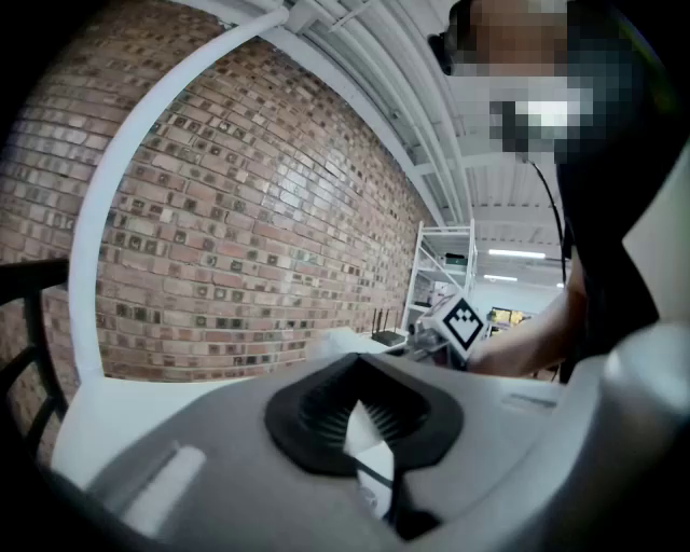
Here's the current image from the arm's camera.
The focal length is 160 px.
lens-to-point at (x=233, y=184) distance:
0.546 m
less depth (the point at (x=333, y=137) vs the point at (x=408, y=236)):
the point at (x=333, y=137)
line length the point at (x=233, y=184) to the point at (x=386, y=181):
1.219 m
the point at (x=386, y=181) depth from viewpoint:
1.321 m
closest between the point at (x=374, y=264) and the point at (x=328, y=154):
the point at (x=328, y=154)
